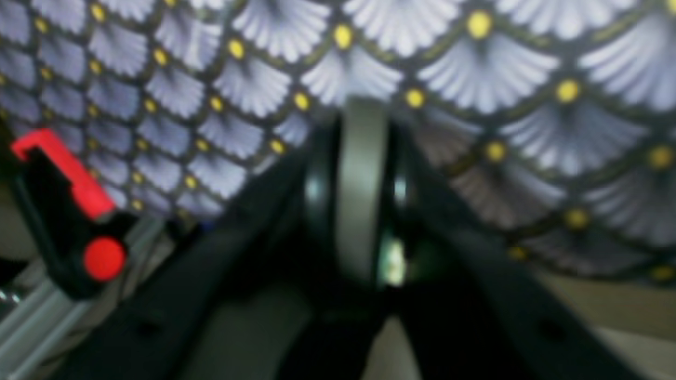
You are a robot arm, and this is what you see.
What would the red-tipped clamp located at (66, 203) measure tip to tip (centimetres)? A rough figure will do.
Approx. 9 cm
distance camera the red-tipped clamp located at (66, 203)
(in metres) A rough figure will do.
Approx. 0.27 m
